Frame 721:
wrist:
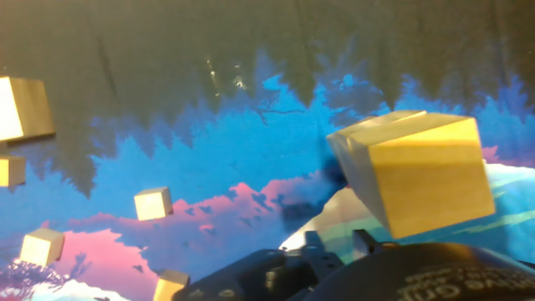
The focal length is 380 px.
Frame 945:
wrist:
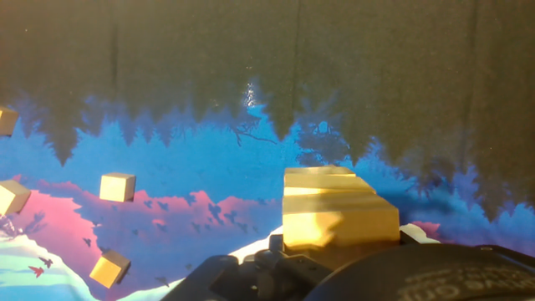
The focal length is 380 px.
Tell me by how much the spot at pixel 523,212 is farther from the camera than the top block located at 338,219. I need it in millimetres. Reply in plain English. The spot at pixel 523,212 is 314 mm farther back.
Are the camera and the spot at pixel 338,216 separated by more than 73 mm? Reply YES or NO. YES
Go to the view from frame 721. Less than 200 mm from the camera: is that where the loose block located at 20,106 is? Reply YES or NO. NO
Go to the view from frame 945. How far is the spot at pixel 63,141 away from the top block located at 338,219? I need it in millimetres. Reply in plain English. ~440 mm
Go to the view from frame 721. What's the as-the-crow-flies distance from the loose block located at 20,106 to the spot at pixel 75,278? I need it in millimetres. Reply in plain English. Best guess: 214 mm.
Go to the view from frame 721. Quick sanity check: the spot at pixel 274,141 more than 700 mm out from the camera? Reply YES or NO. NO
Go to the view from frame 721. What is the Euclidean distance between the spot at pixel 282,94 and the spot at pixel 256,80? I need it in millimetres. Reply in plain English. Around 35 mm.
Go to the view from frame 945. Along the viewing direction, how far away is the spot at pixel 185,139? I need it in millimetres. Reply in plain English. It's 484 mm away.
